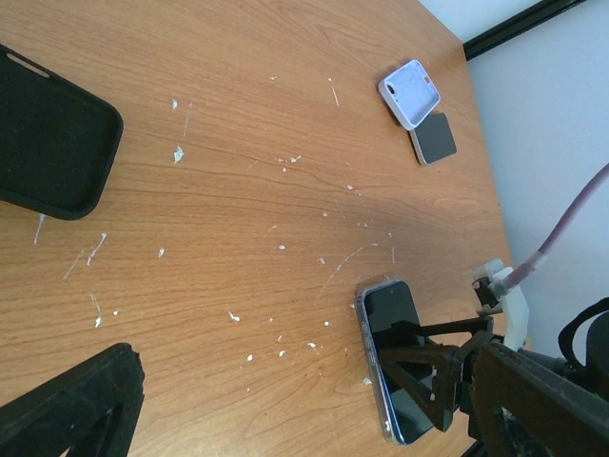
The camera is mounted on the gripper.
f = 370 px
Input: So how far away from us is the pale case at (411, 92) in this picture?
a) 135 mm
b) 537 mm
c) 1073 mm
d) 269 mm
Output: b
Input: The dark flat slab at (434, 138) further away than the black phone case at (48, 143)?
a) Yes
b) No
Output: a
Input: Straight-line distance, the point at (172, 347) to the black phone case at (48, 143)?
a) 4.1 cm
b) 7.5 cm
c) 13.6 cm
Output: c
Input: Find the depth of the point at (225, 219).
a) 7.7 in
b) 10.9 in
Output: b
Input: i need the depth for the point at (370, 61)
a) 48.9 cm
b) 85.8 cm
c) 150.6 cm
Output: a
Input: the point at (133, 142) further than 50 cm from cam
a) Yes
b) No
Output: b
